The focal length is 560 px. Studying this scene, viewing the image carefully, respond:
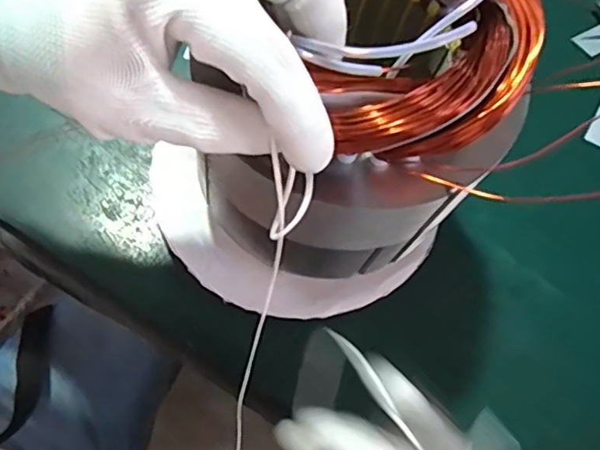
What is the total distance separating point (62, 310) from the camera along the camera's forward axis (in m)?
0.570

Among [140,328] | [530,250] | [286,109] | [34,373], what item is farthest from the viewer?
[34,373]

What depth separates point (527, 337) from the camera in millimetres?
393

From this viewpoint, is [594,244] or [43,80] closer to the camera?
[43,80]

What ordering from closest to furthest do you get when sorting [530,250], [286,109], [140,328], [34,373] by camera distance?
[286,109]
[140,328]
[530,250]
[34,373]

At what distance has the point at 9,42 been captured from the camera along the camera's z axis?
202mm

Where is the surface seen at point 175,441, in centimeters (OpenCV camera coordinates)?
(-25.5, 44.0, 109.9)

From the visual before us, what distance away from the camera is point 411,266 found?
385mm

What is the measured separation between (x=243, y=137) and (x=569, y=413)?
0.303 m

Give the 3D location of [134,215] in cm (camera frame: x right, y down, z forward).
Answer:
(-12.1, -0.7, 39.2)

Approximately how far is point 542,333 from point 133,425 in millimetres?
405

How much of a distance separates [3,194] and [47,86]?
0.209 meters

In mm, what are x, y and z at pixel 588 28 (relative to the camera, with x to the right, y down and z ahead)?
(232, -161, 504)

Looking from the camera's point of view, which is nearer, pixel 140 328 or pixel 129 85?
pixel 129 85

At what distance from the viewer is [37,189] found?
0.383 m

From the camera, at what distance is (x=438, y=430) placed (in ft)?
0.932

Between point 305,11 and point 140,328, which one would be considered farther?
point 140,328

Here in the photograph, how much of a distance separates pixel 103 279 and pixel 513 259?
0.288 m

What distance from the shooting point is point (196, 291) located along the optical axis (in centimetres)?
37.6

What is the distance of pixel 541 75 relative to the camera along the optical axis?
1.618ft

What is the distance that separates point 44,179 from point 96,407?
9.98 inches

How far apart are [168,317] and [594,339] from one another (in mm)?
293

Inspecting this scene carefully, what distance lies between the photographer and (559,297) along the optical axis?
41.0 centimetres
